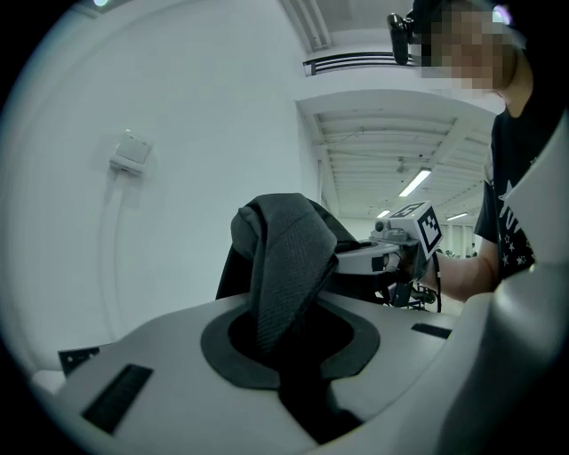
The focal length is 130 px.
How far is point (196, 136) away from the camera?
0.332 m

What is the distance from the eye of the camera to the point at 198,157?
0.355m

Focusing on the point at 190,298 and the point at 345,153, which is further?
the point at 345,153

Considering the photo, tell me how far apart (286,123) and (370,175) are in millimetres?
2472

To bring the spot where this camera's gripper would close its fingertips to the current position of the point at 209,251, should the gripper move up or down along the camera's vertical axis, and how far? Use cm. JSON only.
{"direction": "down", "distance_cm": 3.4}

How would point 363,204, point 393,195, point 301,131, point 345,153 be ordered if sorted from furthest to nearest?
point 363,204 > point 393,195 > point 345,153 > point 301,131

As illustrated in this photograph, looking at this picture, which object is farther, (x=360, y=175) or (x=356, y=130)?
(x=360, y=175)

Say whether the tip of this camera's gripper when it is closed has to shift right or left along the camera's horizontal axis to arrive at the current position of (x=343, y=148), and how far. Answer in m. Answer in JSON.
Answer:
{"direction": "right", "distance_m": 0.945}

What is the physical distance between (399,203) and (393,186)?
1362 millimetres

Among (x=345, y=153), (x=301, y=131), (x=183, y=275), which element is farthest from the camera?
(x=345, y=153)

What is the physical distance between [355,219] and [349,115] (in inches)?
189.14

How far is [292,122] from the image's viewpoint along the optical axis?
98.5 centimetres

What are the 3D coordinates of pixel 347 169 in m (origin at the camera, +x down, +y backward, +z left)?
(-1.167, -2.506, -1.267)

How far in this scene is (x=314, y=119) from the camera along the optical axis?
4.135 feet

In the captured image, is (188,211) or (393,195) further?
(393,195)

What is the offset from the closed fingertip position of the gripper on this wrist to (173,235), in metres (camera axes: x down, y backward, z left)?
(-0.025, -0.197, 0.317)

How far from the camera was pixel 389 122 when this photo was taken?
118.7 cm

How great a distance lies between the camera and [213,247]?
436 millimetres

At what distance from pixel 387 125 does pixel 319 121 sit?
91.3 centimetres

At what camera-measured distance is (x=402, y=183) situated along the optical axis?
248.5 cm

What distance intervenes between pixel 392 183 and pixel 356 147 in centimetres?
160.7

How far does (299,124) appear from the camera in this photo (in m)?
1.138

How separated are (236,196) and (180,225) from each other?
25.1 centimetres

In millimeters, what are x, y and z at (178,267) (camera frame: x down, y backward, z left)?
(122, -315, 309)

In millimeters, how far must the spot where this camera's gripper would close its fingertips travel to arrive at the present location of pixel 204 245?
403

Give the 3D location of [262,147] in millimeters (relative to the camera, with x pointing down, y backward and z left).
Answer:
(-425, -665, 126)

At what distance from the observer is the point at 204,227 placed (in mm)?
399
